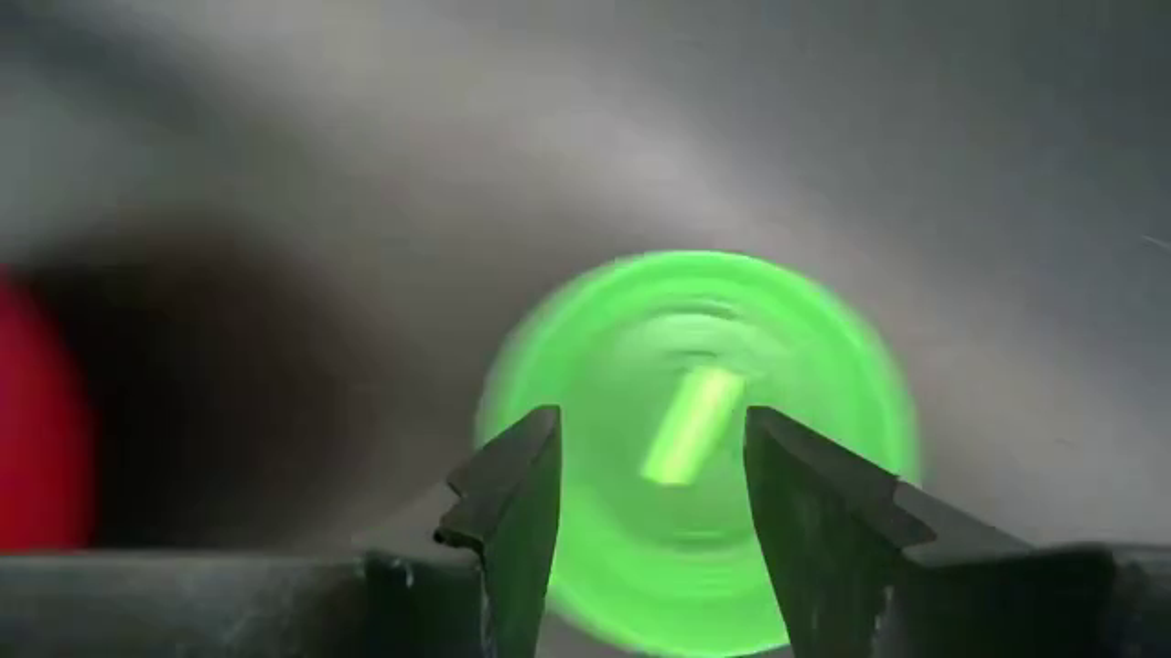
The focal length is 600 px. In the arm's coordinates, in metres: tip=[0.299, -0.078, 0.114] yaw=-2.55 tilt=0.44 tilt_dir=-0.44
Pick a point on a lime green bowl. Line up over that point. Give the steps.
Lime green bowl: pixel (685, 335)
Going straight down, the gripper lands at: (687, 390)
Error right in the picture ~ -0.002 m
Error up in the picture ~ 0.019 m
Picture right, in the arm's axes = (cos(yaw), sin(yaw)) = (cos(-2.55), sin(-2.55)) = (-0.830, -0.558)
Picture up, in the arm's axes = (-sin(yaw), cos(yaw)) = (0.558, -0.830)
Move = error right * picture right + error up * picture up = -0.002 * (-0.830, -0.558) + 0.019 * (0.558, -0.830) = (0.012, -0.015) m
New position = tip + move = (0.299, -0.078) + (0.012, -0.015) = (0.311, -0.093) m
Distance to move = sqrt(0.012**2 + (-0.015)**2) = 0.019 m
Lined up before moving (within 0.02 m)? 0.019 < 0.02, so yes
